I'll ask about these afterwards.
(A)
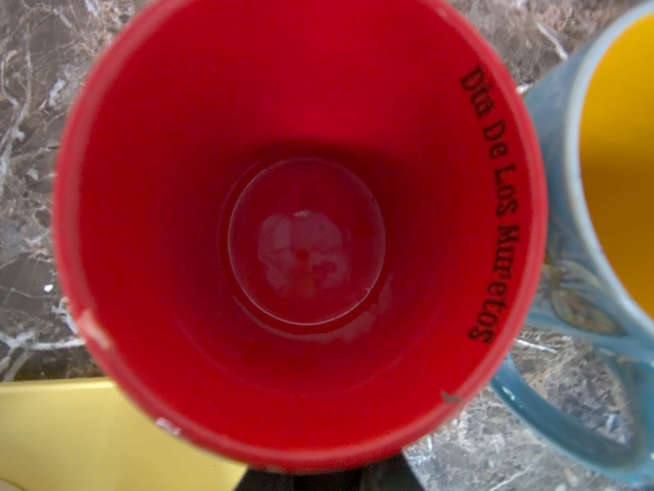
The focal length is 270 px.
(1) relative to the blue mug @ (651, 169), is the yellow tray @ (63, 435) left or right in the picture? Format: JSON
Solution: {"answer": "left"}
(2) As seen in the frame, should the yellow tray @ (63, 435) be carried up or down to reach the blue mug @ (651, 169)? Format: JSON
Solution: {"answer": "up"}
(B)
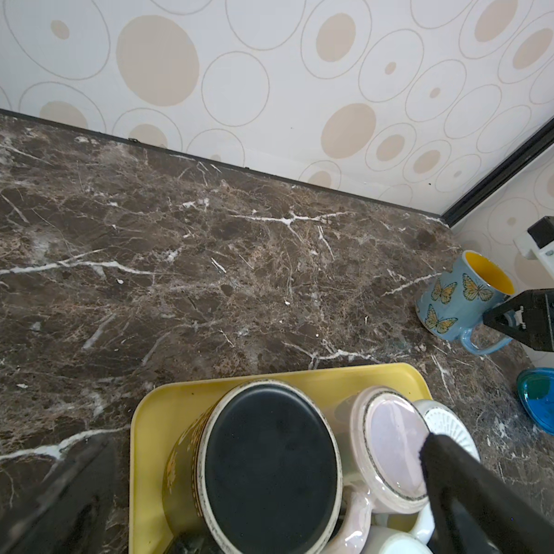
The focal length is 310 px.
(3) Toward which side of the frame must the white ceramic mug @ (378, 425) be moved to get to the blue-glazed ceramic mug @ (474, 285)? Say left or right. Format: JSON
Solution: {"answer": "right"}
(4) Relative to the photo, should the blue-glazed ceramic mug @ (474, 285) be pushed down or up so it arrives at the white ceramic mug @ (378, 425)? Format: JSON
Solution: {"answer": "down"}
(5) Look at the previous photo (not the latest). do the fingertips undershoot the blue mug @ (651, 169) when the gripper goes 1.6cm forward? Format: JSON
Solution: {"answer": true}
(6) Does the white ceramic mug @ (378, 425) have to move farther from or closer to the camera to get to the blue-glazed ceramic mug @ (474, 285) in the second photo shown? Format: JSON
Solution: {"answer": "farther"}
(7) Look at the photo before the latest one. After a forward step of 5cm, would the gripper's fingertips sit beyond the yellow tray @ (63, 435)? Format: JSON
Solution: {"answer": true}
